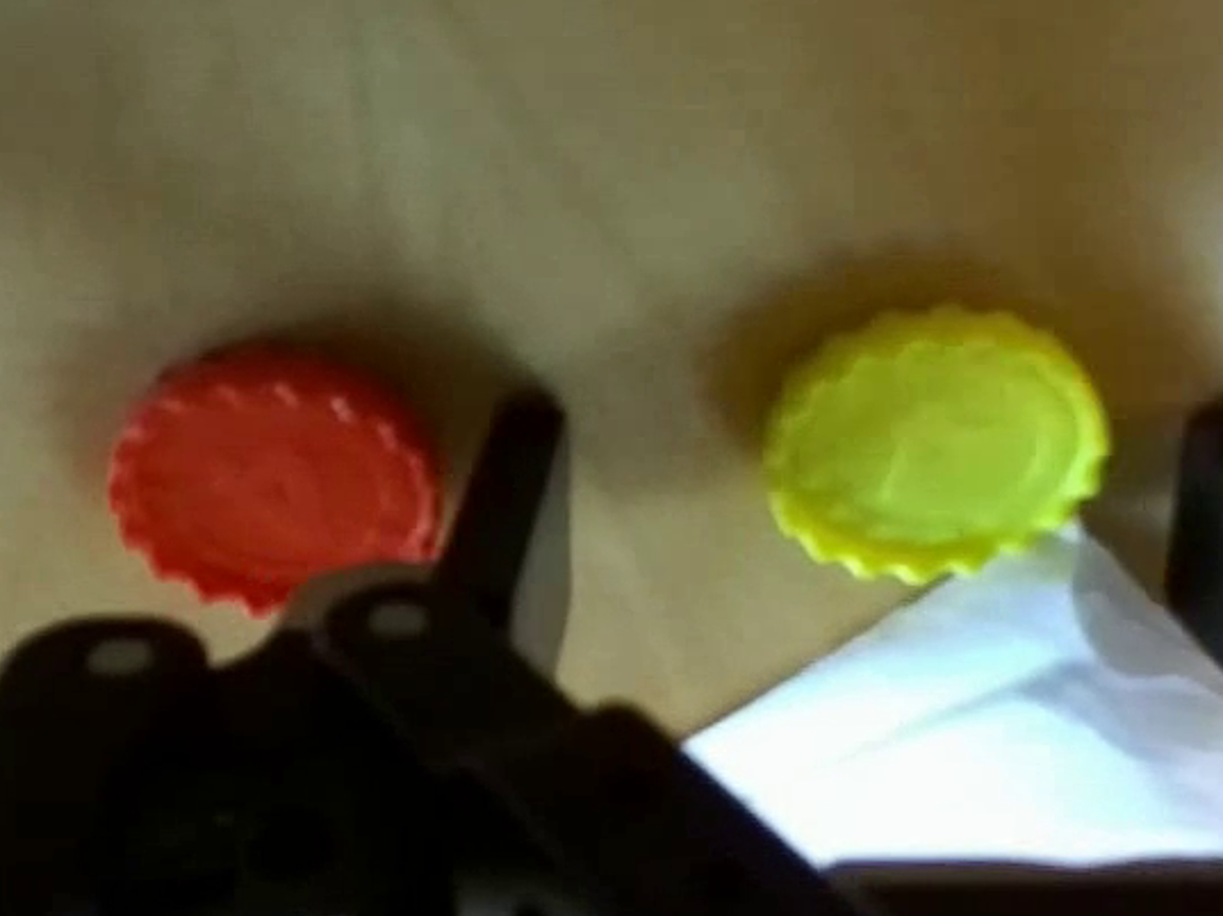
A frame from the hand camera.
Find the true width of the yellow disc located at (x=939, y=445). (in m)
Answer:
approximately 0.032 metres
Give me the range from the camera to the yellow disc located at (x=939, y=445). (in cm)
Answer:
approximately 15.5 centimetres
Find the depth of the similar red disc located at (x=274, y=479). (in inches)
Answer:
approximately 6.3 inches
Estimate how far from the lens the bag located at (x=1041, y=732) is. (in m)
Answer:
approximately 0.173 metres
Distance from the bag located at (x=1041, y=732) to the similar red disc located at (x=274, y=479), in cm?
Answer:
approximately 8.3 centimetres
